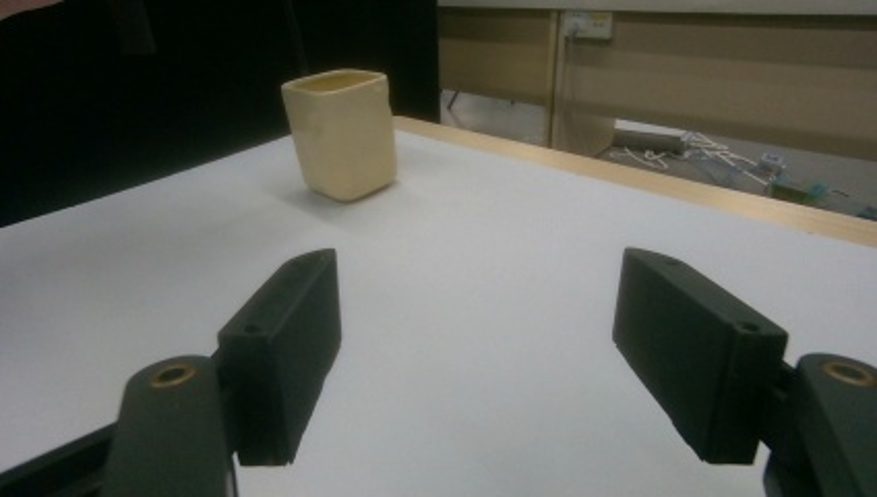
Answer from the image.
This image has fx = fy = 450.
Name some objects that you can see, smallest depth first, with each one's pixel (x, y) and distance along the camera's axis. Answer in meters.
cream square cup: [340, 121]; 0.396 m
white wall socket: [578, 23]; 1.476 m
white cable: [652, 160]; 1.986 m
white cable: [698, 141]; 2.024 m
grey power strip: [646, 137]; 2.087 m

